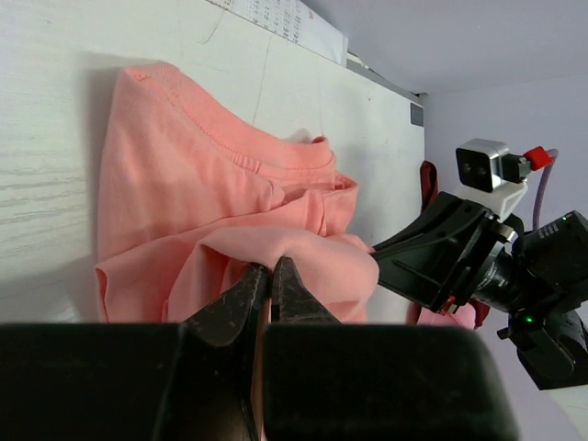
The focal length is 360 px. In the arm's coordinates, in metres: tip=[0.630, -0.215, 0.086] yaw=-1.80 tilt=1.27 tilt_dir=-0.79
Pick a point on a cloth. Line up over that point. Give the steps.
Cloth: at (205, 195)
Spot straight below the gripper: (176, 260)
Error right in the image ≈ 0.006 m
Error up in the image ≈ 0.033 m
Image right, in the arm's axes = (cos(yaw), sin(yaw)) = (cos(-1.80), sin(-1.80)) = (-0.227, -0.974)
Image up, in the arm's axes = (-sin(yaw), cos(yaw)) = (0.974, -0.227)
Move = error right × image right + error up × image up = 0.006 × (-0.227, -0.974) + 0.033 × (0.974, -0.227) = (0.031, -0.013) m
Target = tip + move = (0.630, -0.215) + (0.031, -0.013) = (0.661, -0.228) m
Length of the move = √(0.031² + (-0.013)²) = 0.034 m
Lined up before the move (within 0.02 m)? 0.034 ≥ 0.02, so no
